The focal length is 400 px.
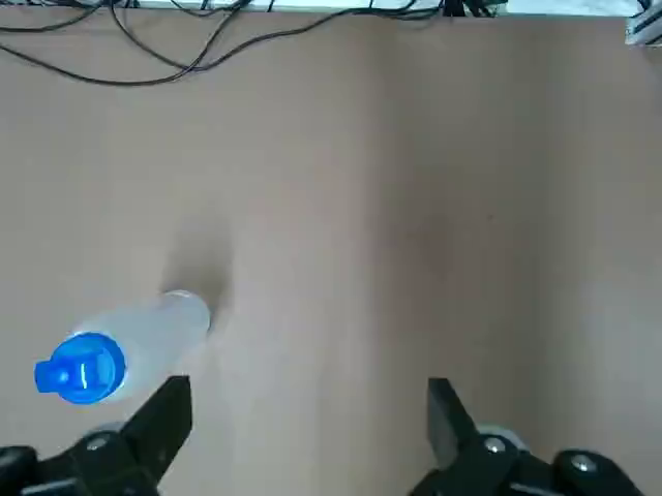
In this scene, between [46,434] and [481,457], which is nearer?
[481,457]

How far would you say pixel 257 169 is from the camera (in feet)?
1.95

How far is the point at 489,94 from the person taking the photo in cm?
60.2

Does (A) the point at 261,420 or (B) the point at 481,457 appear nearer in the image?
(B) the point at 481,457

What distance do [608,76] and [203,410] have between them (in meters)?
0.79

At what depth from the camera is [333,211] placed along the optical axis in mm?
599

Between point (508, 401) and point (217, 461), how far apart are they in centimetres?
45.0

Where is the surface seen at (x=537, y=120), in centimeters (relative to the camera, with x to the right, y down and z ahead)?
(31.0, -20.2, 60.4)

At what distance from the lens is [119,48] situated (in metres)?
0.59

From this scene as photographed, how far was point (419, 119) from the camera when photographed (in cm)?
60.0

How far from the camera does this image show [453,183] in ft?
1.98

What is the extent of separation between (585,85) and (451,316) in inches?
16.03

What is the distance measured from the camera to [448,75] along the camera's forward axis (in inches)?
23.62

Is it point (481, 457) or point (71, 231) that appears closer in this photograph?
point (481, 457)

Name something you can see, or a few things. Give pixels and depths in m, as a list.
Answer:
- drink bottle [125,346]: 0.377 m

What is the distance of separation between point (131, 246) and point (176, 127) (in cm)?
18.8

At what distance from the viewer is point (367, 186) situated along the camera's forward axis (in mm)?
600

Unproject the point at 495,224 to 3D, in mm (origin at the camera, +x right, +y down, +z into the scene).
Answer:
(247, -44, 605)
